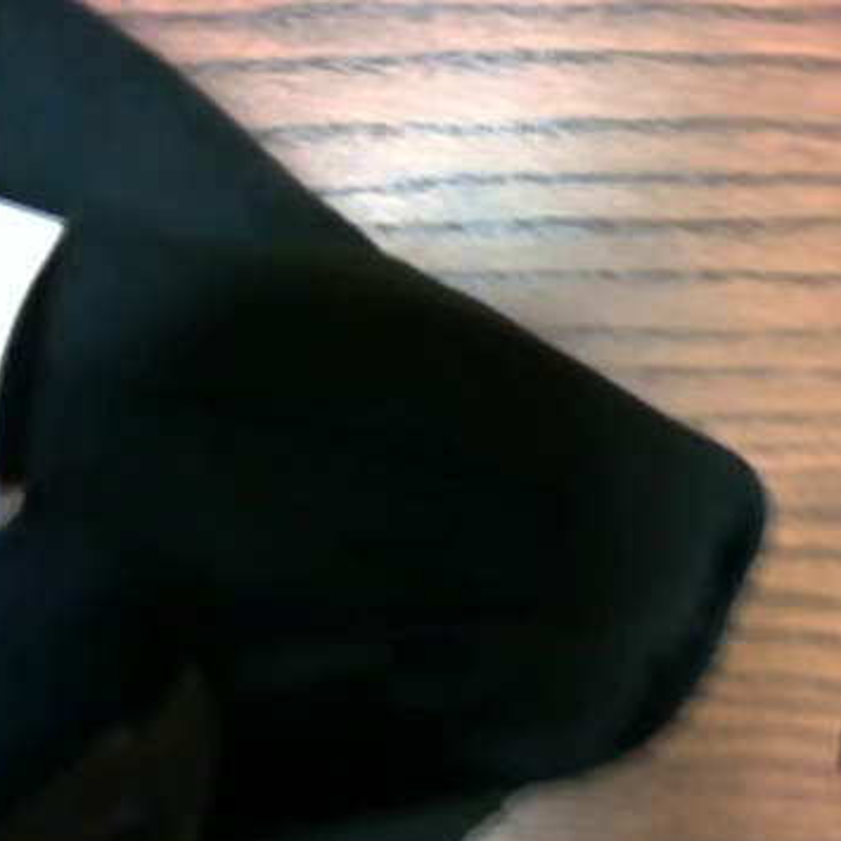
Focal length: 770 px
### Hey, is the black cloth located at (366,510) within 12 cm of your fingertips right now?
Yes.

